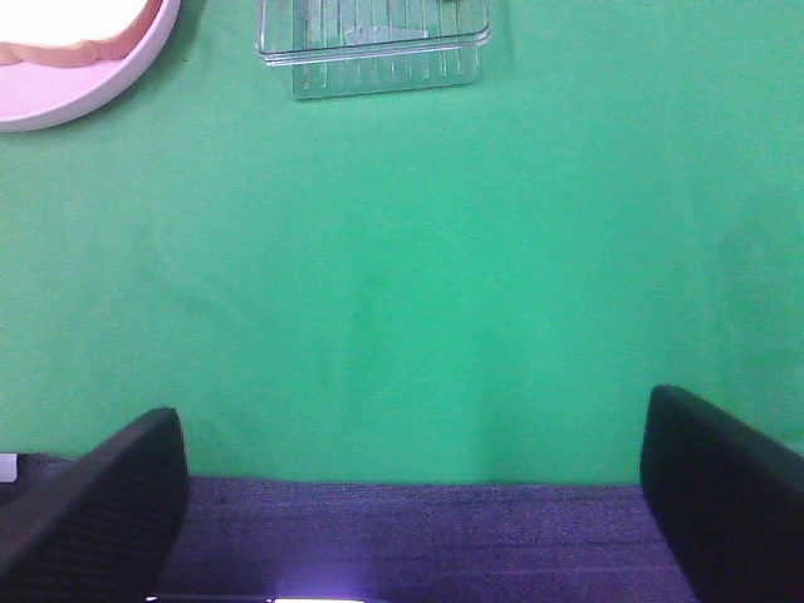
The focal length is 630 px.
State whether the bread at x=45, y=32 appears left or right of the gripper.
left
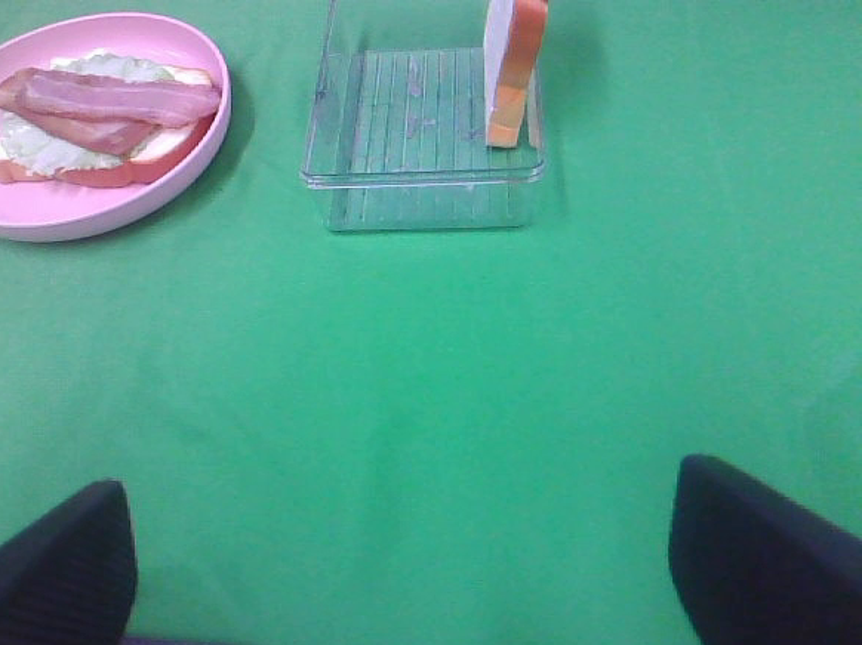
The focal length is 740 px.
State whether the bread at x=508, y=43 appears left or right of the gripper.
right
